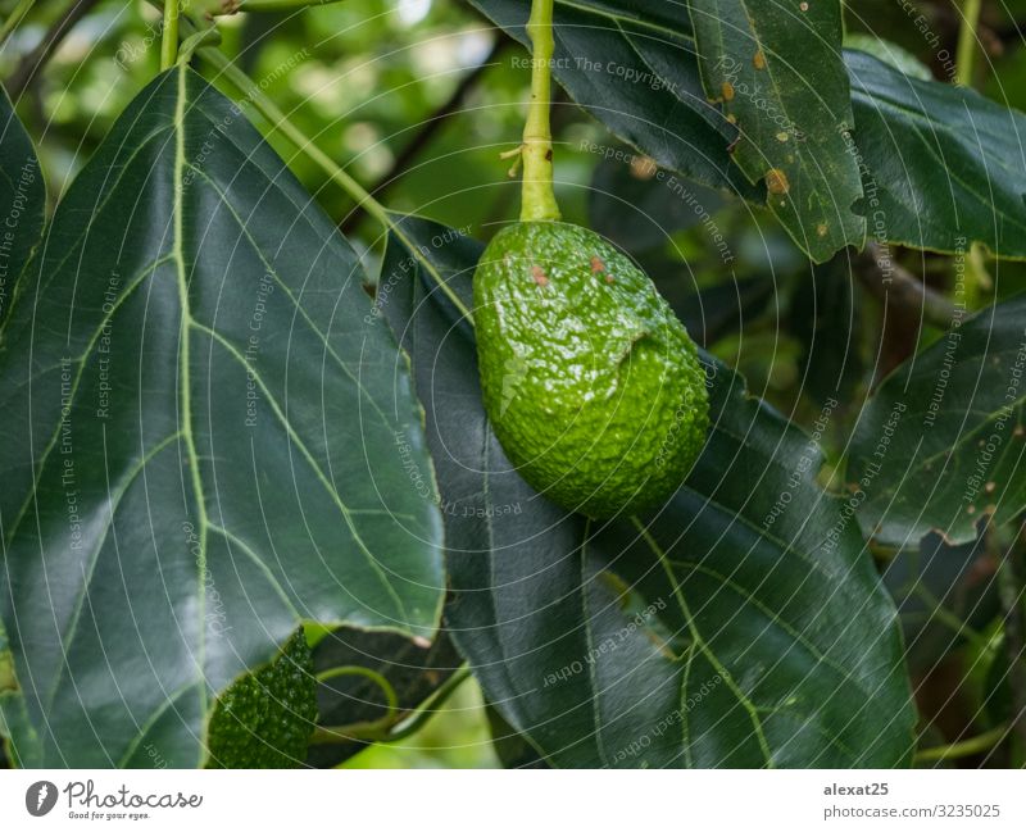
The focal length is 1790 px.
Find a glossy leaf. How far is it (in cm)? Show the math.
Pixel: (655, 589)
Edges: (382, 308), (906, 762)
Apparent span = √((906 - 382)² + (762 - 308)²) = 693 px
True span ≈ 21.1 cm
Distance from the camera = focal length · true span / apparent span = 1790 · 21.1 / 693 = 54.5 cm
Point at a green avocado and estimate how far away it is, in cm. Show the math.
Pixel: (586, 369)
Edges: (517, 223), (648, 508)
Apparent span = √((648 - 517)² + (508 - 223)²) = 314 px
True span ≈ 8.6 cm
Distance from the camera = focal length · true span / apparent span = 1790 · 8.6 / 314 = 49.0 cm
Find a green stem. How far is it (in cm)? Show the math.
Pixel: (326, 166)
Edges: (208, 48), (472, 317)
Apparent span = √((472 - 208)² + (317 - 48)²) = 377 px
True span ≈ 11.2 cm
Distance from the camera = focal length · true span / apparent span = 1790 · 11.2 / 377 = 53.2 cm
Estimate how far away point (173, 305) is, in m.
0.49
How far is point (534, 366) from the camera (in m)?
0.49
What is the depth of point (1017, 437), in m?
0.62
